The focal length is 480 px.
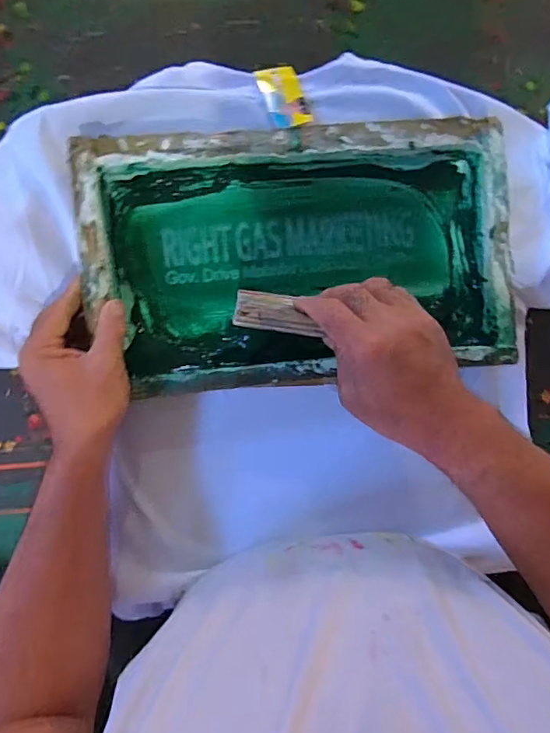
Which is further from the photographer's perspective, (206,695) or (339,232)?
(339,232)

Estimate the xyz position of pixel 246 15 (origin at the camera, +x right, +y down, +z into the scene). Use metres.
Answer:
(-0.029, -0.360, 0.505)

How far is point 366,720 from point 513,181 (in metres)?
0.526

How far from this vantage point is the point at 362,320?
13.93 inches

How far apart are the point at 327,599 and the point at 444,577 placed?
0.309 ft

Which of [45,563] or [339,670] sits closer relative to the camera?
[339,670]

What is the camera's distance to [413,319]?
1.194 ft

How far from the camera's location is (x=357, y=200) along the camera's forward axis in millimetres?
492

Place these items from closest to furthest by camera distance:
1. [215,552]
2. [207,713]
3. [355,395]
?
[207,713] < [355,395] < [215,552]

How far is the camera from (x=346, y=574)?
36.7 cm

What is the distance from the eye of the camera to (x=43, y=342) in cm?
39.8

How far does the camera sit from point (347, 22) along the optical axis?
0.513 meters

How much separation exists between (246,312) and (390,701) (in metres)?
0.271

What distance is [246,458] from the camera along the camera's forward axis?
0.479 metres

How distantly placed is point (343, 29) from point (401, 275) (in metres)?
0.264

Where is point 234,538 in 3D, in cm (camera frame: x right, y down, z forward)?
(-4.0, 17.0, 46.8)

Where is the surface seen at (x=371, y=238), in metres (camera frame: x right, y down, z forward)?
(0.098, -0.131, 0.497)

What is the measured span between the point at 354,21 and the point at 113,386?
0.447 metres

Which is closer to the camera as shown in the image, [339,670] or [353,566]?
[339,670]

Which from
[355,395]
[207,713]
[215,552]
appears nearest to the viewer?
[207,713]

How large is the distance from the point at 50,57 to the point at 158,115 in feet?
0.418

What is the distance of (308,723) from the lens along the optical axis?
248 mm

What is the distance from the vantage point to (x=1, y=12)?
47.9 centimetres
